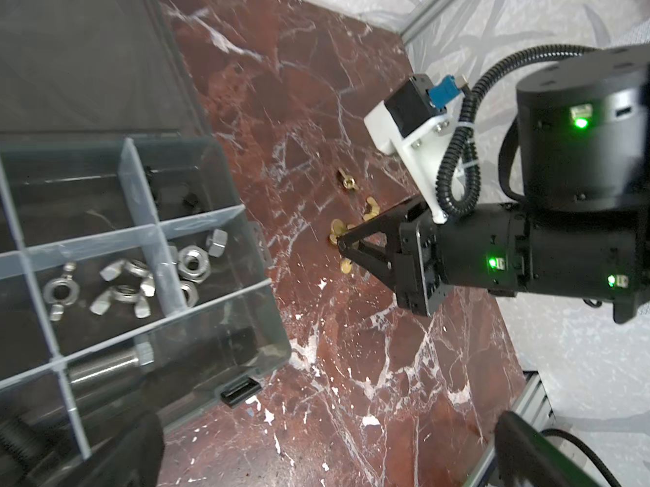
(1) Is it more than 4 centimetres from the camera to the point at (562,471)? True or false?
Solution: true
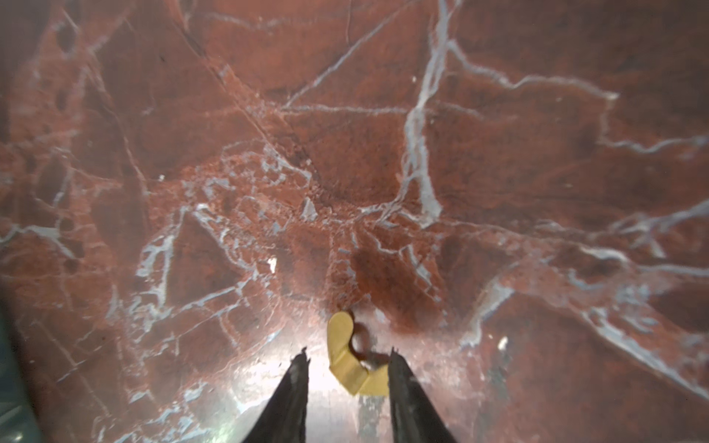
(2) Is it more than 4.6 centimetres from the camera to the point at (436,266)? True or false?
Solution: true
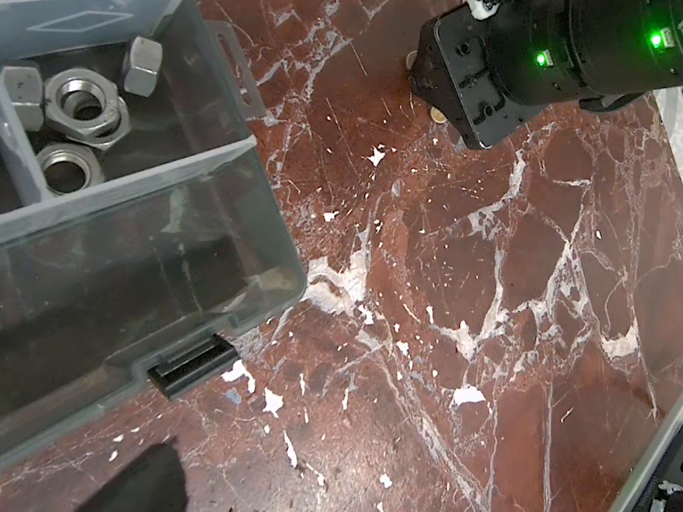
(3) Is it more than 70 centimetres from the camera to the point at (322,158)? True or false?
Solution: false
